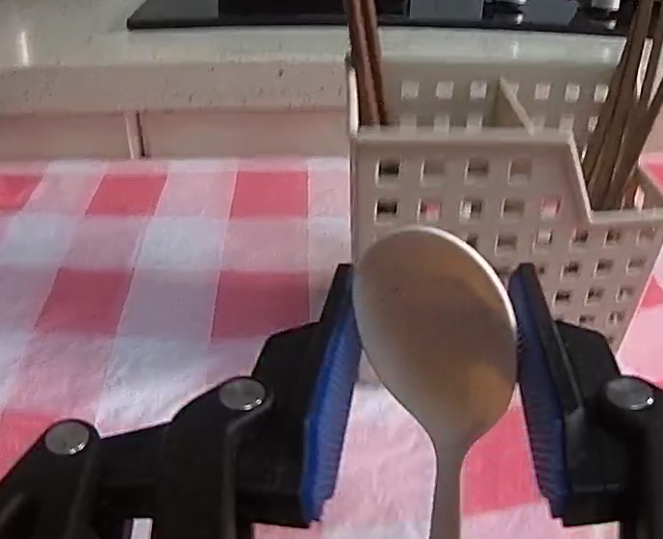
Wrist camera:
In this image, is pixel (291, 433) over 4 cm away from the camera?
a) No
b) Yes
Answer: b) Yes
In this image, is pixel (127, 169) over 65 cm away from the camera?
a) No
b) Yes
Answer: a) No
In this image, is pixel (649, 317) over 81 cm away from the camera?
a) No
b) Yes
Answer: a) No
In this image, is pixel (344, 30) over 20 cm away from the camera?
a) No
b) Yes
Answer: b) Yes
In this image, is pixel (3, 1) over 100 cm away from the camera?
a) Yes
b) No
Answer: b) No
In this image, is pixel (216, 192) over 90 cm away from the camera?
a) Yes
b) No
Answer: b) No
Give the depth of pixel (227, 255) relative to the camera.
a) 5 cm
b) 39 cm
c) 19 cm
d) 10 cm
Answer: b) 39 cm
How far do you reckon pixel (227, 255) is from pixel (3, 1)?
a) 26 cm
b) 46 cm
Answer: b) 46 cm
